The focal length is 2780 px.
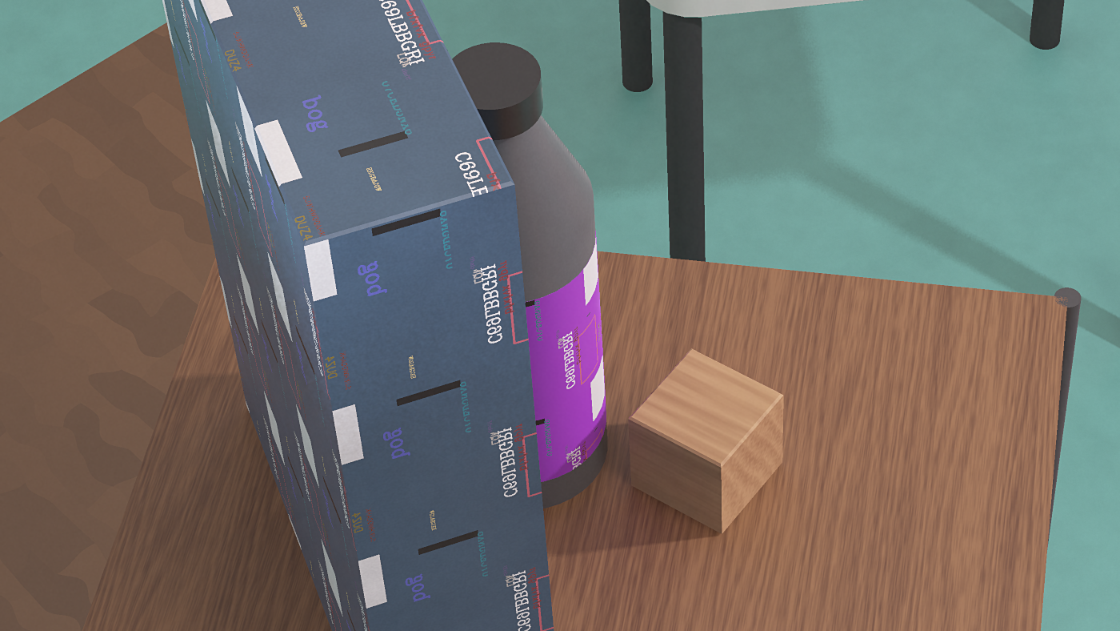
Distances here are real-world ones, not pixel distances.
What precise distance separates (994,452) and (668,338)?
0.127 metres

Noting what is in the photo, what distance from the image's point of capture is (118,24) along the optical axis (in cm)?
265.1

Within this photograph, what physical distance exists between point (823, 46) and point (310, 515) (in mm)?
1754

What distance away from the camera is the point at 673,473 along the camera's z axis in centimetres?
94.7

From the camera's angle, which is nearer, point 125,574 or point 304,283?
point 304,283

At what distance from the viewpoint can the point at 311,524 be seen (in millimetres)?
891

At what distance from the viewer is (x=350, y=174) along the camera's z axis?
27.66 inches

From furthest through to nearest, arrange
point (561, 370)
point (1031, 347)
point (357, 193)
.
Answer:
point (1031, 347), point (561, 370), point (357, 193)

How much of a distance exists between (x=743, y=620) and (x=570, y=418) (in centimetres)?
8.9

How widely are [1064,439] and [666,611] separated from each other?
1375mm

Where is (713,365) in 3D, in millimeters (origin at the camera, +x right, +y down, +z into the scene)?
(53, 17, 955)

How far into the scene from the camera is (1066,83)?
253.3 cm

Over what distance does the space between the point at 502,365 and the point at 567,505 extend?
0.744 feet

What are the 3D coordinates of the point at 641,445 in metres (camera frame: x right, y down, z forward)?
(0.028, 0.044, 0.948)

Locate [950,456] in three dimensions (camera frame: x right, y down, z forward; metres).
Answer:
(0.137, 0.049, 0.972)

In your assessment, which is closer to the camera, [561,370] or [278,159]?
[278,159]

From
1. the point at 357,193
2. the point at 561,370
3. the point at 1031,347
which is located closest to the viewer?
the point at 357,193

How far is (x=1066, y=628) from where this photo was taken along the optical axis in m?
2.133

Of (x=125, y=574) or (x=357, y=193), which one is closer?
(x=357, y=193)

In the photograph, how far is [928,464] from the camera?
970 mm

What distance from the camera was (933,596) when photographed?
93.2cm

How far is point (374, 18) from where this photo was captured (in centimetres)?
74.1

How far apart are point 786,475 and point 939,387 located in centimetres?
6.8
